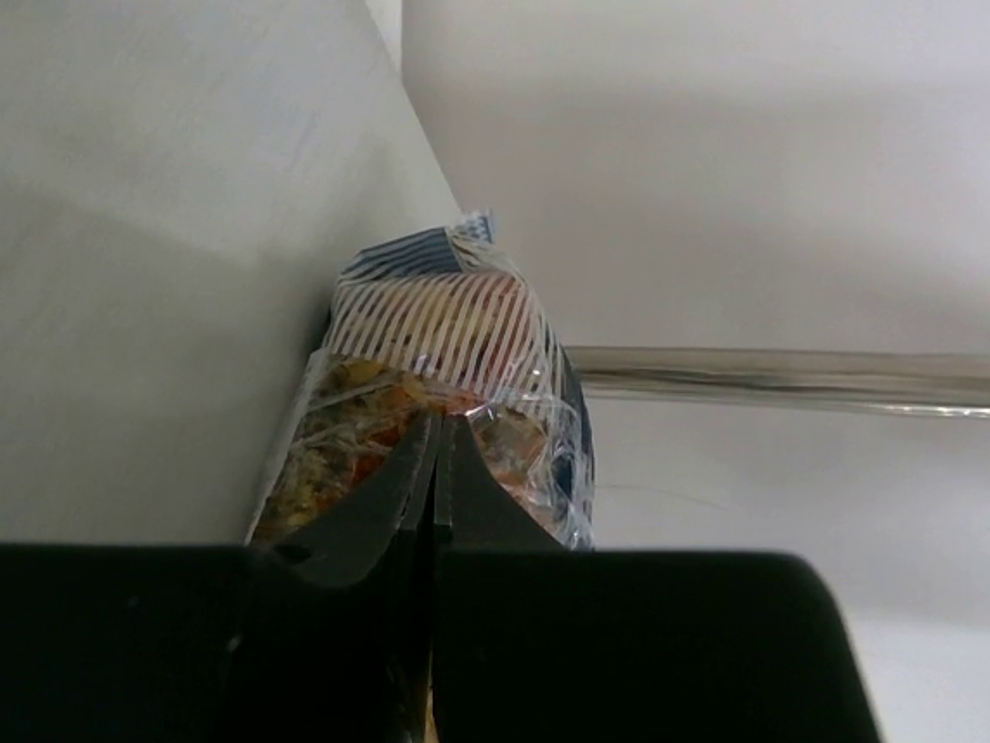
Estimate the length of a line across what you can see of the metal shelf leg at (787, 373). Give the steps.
Physical span ≈ 2.3 cm
Endpoints: (786, 406), (788, 352)
Span in the image = √((788 − 786)² + (406 − 352)²) = 54 px
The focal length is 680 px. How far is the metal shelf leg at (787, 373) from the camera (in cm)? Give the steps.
Distance = focal length × physical span ÷ span in the image = 680 × 2.3 ÷ 54 = 29.0 cm
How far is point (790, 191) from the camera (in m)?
0.336
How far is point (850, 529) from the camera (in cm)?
32.4
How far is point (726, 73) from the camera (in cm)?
34.3
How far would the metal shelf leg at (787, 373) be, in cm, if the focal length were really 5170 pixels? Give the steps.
Distance = focal length × physical span ÷ span in the image = 5170 × 2.3 ÷ 54 = 220.2 cm
